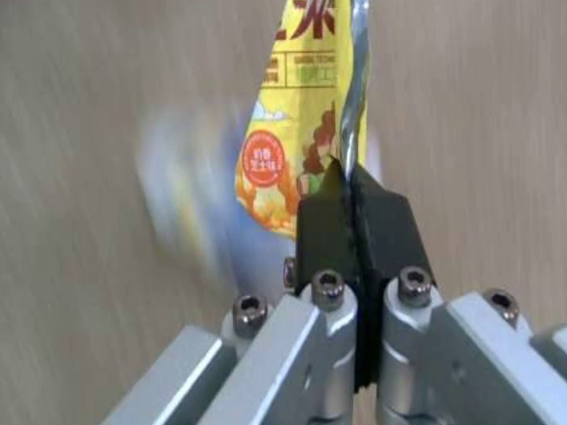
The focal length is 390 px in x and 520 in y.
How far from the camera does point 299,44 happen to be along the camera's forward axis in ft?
0.479

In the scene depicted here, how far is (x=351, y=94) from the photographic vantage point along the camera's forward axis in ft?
0.428

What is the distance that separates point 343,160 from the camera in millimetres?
135

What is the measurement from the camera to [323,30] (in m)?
0.142

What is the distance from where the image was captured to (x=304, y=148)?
0.150 m

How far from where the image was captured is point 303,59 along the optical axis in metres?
0.146
